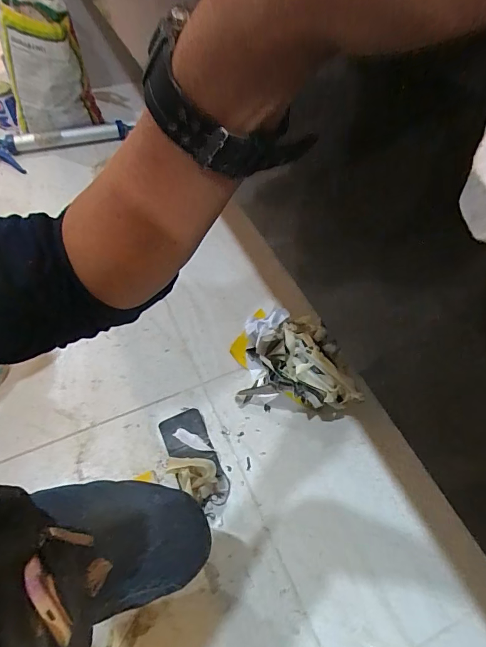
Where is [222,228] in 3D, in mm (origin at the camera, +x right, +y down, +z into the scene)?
(-58, -273, 1137)

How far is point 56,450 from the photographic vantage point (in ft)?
2.757

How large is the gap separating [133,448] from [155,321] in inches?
12.94

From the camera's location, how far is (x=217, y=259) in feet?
3.813

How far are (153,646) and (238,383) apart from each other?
0.507 m

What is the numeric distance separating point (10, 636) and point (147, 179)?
1.122 feet

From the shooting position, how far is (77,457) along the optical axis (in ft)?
2.736

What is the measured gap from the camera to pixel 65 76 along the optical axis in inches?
50.65

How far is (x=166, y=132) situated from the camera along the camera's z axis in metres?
0.182

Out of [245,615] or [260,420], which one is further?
[260,420]

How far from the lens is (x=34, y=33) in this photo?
1.157 meters

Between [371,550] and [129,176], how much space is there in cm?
79.5

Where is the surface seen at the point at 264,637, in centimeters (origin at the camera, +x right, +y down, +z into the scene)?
(3.7, 53.1, 67.2)

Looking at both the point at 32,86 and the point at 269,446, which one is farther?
the point at 32,86

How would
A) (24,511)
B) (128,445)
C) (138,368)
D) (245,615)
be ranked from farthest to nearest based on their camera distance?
(138,368)
(128,445)
(245,615)
(24,511)

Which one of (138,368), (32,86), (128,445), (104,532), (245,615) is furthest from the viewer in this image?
(32,86)

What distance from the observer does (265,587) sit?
714mm

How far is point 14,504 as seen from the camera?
0.395 m

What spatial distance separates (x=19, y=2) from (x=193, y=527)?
144.2cm

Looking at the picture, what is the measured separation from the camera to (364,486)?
819mm

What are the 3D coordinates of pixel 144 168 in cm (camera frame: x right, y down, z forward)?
(-5.1, -7.9, 20.4)

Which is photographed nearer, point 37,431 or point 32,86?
point 37,431

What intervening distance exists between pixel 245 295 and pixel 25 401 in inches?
23.48
